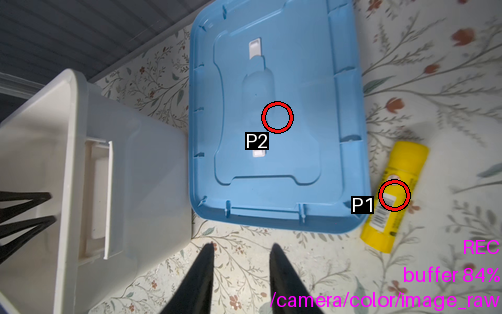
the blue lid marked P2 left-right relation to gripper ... Right
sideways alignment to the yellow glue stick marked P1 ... 13.9 centimetres to the right
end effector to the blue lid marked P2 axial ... 17.1 centimetres
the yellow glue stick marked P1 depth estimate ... 15.8 centimetres
